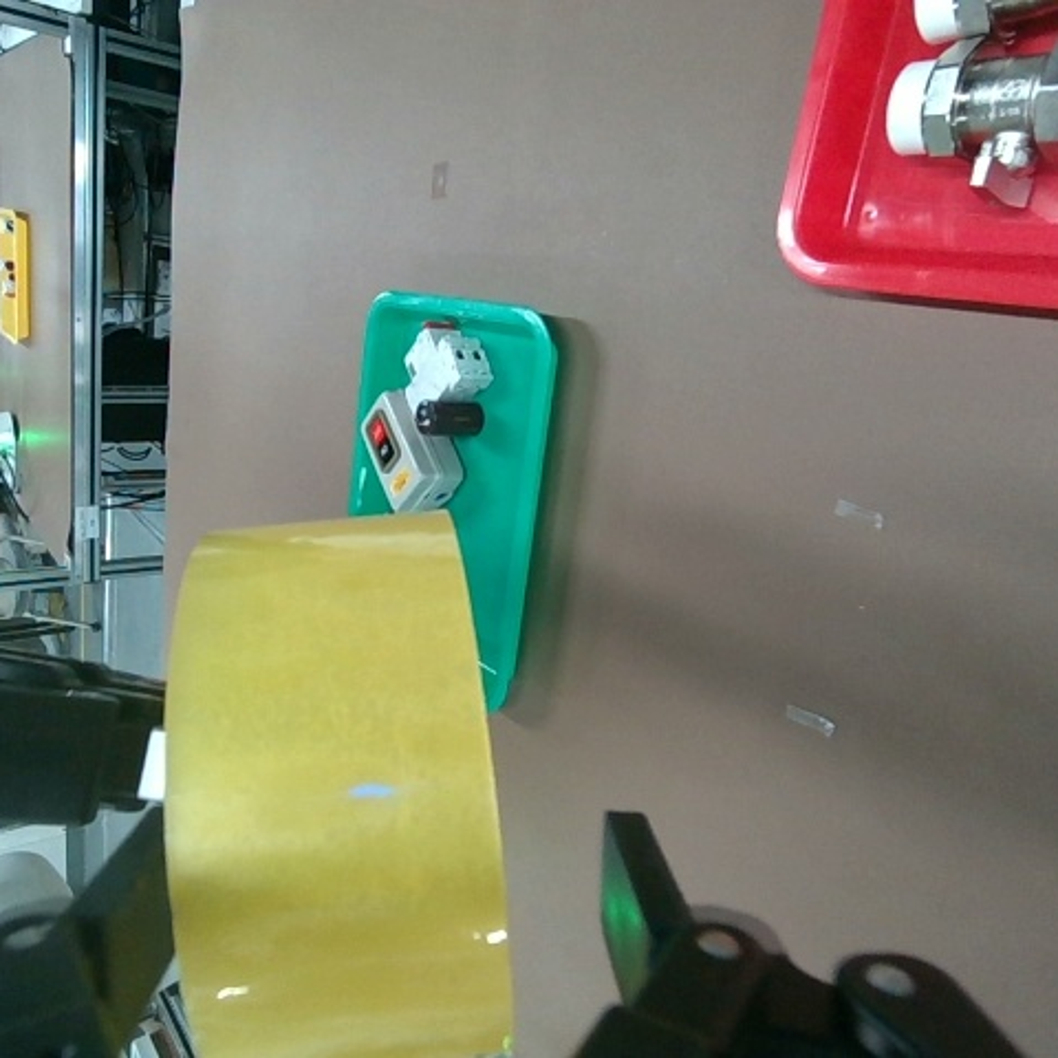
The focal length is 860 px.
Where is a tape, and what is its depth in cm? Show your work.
Pixel: (333, 849)
Endpoints: (167, 809), (492, 781)
Size in the image = sqrt((492 - 167)^2 + (809 - 781)^2) = 326 px
Physical size ≈ 4.8 cm
Distance = focal length * physical size / size in the image = 860 * 4.8 / 326 = 12.7 cm
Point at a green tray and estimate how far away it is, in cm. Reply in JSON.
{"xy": [494, 501], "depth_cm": 72.6}
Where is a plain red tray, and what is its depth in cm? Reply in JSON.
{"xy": [873, 221], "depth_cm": 45.1}
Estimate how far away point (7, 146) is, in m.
2.343
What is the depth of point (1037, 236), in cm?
39.3
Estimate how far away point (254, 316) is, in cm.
110.6
